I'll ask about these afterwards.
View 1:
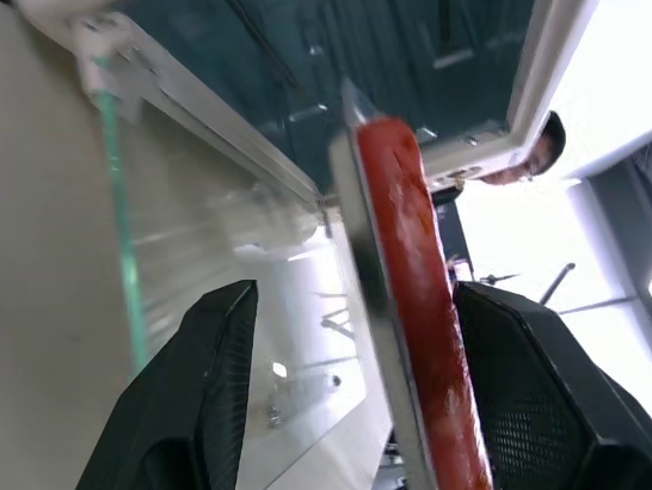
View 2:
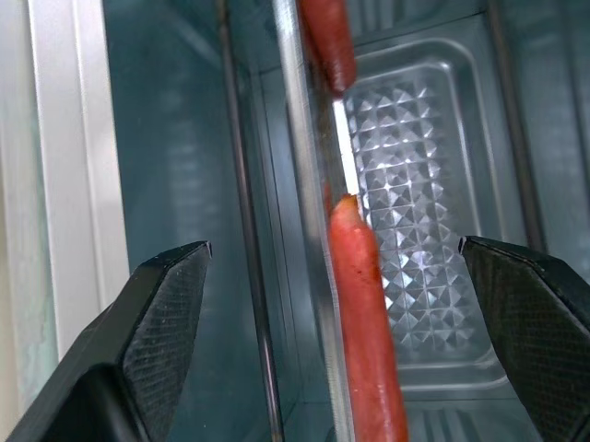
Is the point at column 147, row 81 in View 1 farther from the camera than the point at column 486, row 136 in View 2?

No

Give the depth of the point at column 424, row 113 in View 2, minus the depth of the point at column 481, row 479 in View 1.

20.9 centimetres

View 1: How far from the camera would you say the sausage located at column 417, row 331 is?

About 9.1 centimetres

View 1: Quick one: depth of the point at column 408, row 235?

About 9.6 centimetres

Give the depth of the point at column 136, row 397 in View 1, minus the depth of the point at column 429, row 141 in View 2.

-23.6 centimetres

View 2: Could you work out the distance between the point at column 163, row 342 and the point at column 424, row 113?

About 29.1 centimetres

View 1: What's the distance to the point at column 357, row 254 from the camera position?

About 9.9 centimetres

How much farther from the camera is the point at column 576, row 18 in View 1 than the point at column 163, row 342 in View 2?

11.5 centimetres

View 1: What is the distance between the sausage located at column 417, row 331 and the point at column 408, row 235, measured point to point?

About 1.9 centimetres

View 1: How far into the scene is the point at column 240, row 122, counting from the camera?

About 26.1 centimetres

